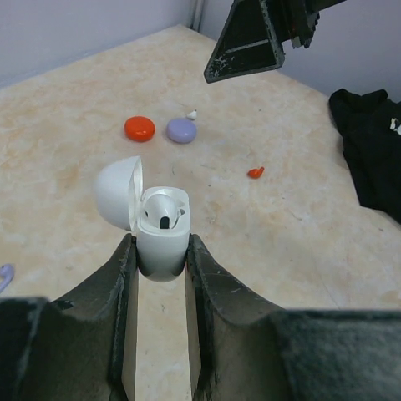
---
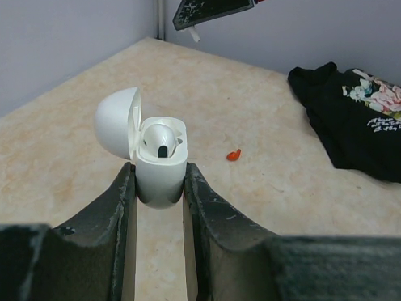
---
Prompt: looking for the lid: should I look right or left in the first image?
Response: left

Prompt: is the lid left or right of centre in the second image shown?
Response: left

